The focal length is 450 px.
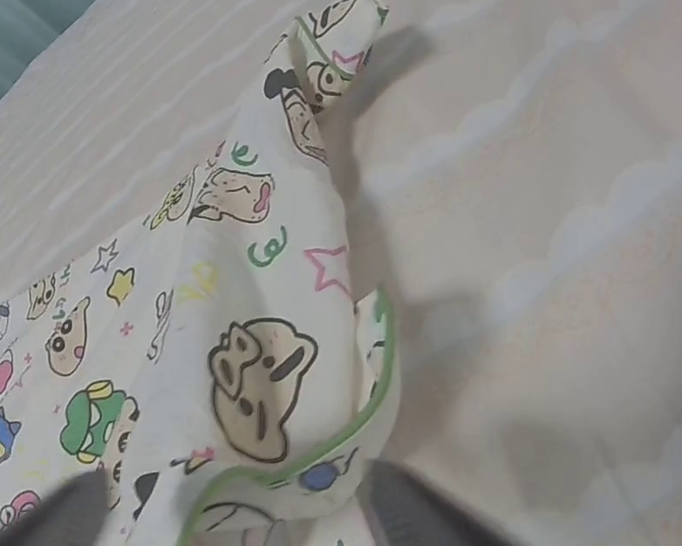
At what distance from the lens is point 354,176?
8.58 inches

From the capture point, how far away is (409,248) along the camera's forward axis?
0.619 feet

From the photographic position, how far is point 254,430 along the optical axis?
130mm

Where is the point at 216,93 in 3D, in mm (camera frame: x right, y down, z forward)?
(-91, -138, 319)

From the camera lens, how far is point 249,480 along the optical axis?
0.116m

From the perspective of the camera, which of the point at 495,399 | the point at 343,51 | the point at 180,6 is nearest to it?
the point at 495,399

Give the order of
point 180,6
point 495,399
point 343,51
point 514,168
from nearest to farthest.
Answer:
point 495,399
point 514,168
point 343,51
point 180,6

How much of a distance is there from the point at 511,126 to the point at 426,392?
116mm

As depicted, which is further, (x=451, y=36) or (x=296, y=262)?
(x=451, y=36)

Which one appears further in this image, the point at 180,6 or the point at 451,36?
the point at 180,6

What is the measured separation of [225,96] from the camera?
310 millimetres

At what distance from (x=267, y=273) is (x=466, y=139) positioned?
0.351 feet

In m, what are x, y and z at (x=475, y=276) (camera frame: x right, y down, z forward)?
(0.050, 0.001, 0.170)

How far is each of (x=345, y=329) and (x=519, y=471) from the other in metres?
0.071

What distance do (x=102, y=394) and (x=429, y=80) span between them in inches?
9.52

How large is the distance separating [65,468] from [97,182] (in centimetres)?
24.9

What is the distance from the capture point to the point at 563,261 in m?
0.156

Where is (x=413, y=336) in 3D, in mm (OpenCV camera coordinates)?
(28, 23, 171)

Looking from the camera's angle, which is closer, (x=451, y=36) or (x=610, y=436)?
(x=610, y=436)

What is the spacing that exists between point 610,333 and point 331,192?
114 mm

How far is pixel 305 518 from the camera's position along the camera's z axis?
0.146 m

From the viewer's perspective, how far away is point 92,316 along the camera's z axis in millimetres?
254

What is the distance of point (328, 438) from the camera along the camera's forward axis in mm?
130
